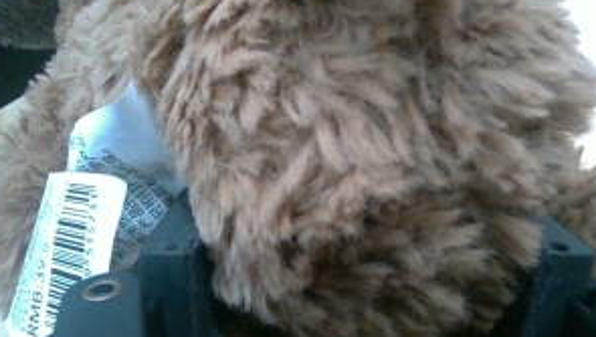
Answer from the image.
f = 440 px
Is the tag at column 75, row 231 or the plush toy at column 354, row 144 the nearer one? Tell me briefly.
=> The plush toy, it seems.
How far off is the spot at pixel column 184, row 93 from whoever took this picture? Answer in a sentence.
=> Its depth is about 7.8 centimeters.
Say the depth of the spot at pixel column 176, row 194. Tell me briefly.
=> Roughly 9.3 centimeters.
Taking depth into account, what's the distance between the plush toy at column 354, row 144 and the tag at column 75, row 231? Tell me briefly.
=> 6.0 centimeters or so.
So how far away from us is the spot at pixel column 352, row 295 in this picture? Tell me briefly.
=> Looks like 7.3 centimeters.
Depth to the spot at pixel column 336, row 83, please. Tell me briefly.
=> About 7.1 centimeters from the camera.
